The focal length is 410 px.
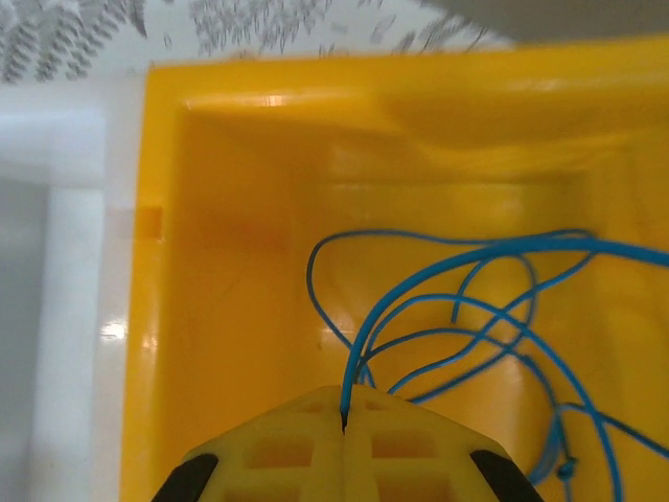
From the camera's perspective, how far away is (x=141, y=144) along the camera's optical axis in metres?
0.09

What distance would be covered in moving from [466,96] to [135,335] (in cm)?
8.4

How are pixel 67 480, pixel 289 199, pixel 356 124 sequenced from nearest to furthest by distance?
pixel 356 124, pixel 289 199, pixel 67 480

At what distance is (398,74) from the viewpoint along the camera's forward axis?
7.8 cm

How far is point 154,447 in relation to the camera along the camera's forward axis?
84 millimetres

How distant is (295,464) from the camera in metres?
0.07

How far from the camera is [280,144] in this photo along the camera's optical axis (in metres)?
0.11

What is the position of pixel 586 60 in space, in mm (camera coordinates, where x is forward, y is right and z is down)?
(73, 45, -34)

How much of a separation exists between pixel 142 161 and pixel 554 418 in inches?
5.79

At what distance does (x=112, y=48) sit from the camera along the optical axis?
0.19m

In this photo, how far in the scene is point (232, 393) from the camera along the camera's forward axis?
0.374ft

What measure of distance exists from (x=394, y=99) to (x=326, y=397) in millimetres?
62

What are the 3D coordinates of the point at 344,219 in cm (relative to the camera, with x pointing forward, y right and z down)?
(15.3, 0.3, -1.2)

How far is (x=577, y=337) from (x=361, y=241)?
3.12 inches

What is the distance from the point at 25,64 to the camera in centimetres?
19.8

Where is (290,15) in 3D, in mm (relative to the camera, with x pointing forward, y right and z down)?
(168, -20, -98)

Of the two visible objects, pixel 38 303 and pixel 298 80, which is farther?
pixel 38 303

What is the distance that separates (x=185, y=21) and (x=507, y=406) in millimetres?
204

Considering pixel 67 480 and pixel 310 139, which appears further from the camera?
pixel 67 480

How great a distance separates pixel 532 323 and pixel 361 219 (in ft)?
0.23

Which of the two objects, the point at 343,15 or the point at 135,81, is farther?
the point at 343,15

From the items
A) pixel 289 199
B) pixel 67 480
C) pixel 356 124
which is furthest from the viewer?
pixel 67 480

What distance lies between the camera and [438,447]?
0.07m
